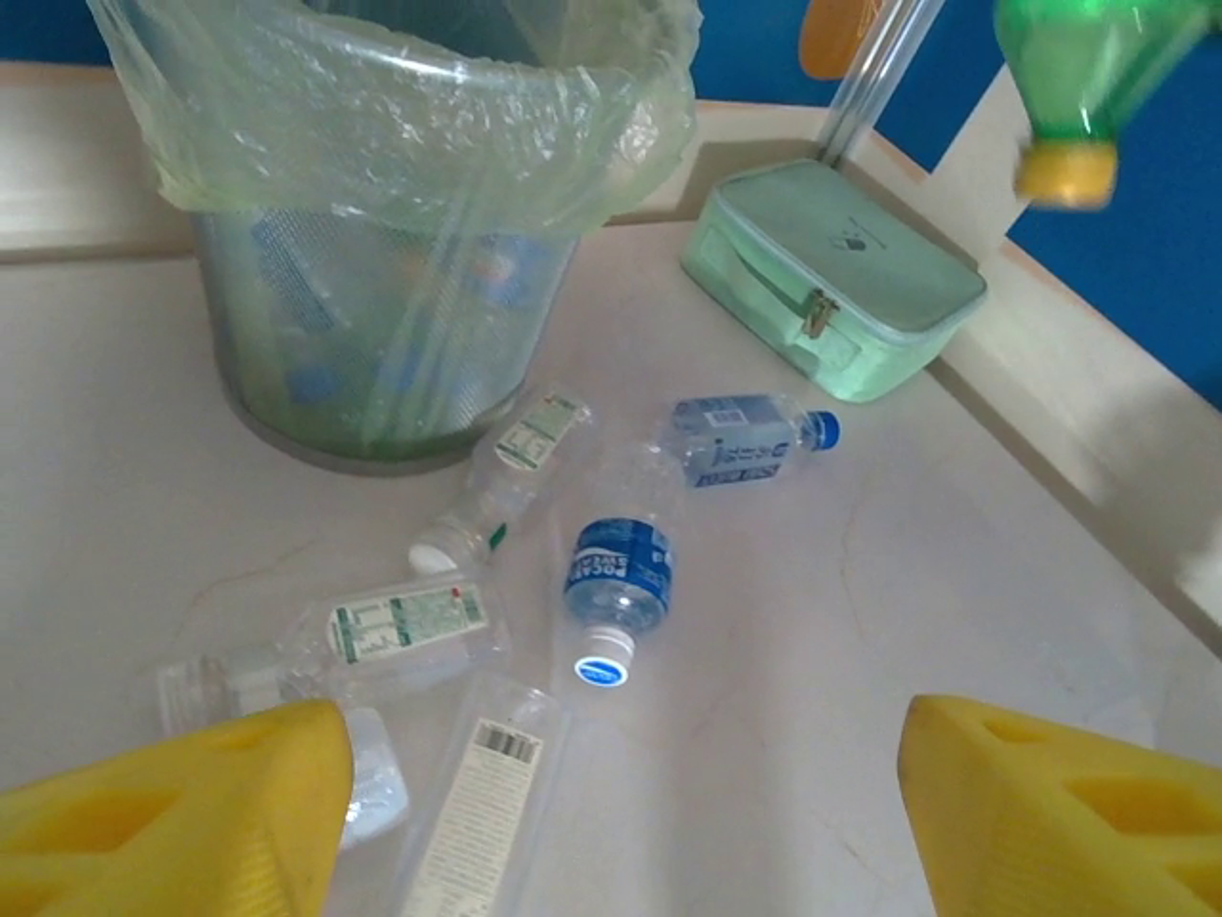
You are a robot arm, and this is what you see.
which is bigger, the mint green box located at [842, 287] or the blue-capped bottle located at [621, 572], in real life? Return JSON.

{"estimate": "mint green box"}

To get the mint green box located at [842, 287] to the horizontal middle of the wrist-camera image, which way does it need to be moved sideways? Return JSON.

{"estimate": "left"}

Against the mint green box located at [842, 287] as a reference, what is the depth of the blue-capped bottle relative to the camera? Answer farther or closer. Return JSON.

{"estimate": "closer"}

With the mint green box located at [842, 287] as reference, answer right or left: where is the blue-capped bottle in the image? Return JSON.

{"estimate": "left"}

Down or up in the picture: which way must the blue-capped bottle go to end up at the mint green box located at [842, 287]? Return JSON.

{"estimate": "up"}

